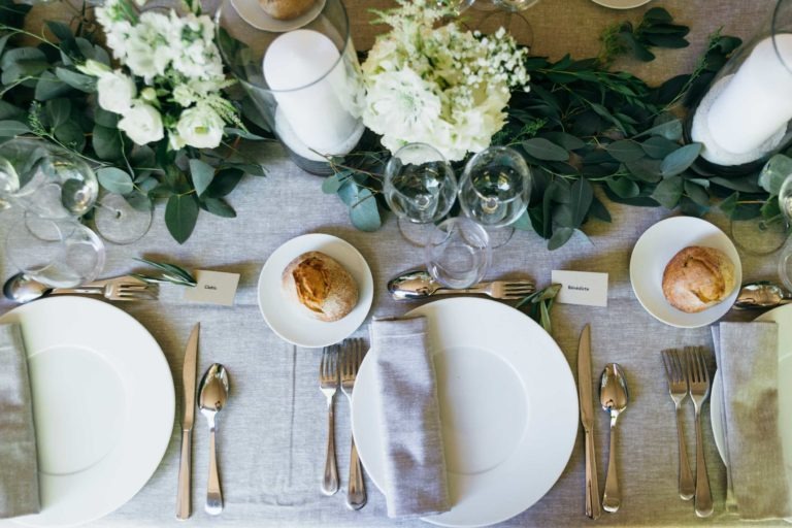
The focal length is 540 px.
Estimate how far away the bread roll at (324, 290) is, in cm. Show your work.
Edges: (289, 263), (353, 309)
Actual size across the line of sight ~ 13.7 cm
Size in the image = sqrt((353 - 289)**2 + (309 - 263)**2) = 79 px
Depth = focal length * actual size / size in the image = 540 * 13.7 / 79 = 93.6 cm
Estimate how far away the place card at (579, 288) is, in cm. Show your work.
Edges: (550, 282), (608, 285)
Actual size across the line of sight ~ 10.5 cm
Size in the image = sqrt((608 - 550)**2 + (285 - 282)**2) = 58 px
Depth = focal length * actual size / size in the image = 540 * 10.5 / 58 = 97.8 cm
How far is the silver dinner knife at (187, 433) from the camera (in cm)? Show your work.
Edges: (192, 327), (184, 520)
Actual size across the line of sight ~ 33.8 cm
Size in the image = sqrt((192 - 184)**2 + (520 - 327)**2) = 193 px
Depth = focal length * actual size / size in the image = 540 * 33.8 / 193 = 94.6 cm
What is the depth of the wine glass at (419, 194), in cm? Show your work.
Edges: (418, 142), (418, 246)
Actual size across the line of sight ~ 17.3 cm
Size in the image = 246 - 142 = 104 px
Depth = focal length * actual size / size in the image = 540 * 17.3 / 104 = 89.8 cm
